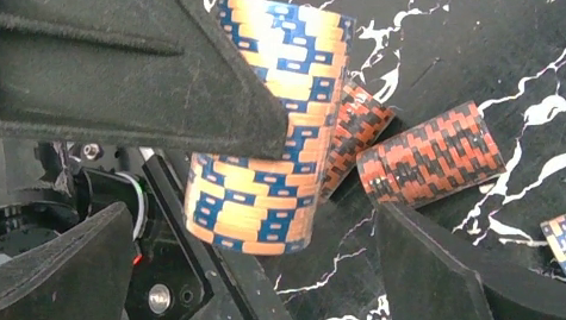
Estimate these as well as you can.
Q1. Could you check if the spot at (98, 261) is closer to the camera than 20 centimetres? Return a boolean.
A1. True

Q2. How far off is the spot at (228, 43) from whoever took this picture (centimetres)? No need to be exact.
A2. 12 centimetres

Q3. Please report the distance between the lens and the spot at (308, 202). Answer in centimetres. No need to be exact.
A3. 14 centimetres

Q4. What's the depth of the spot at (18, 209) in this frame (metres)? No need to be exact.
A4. 0.28 metres

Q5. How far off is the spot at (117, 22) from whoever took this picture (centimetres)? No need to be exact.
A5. 11 centimetres

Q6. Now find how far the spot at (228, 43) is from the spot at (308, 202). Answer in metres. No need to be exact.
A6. 0.05 metres

